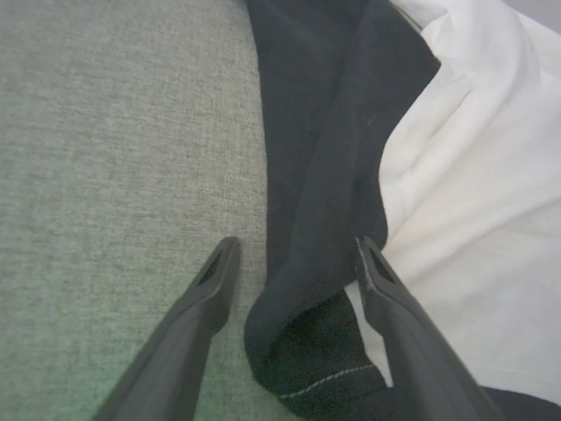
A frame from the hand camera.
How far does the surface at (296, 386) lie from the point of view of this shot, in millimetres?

93 millimetres.

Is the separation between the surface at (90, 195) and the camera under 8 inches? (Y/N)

Y.

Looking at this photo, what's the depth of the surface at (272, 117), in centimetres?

13.0 centimetres.

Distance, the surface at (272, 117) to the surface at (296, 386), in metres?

0.106 metres.

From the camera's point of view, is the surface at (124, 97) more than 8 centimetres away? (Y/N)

Y.

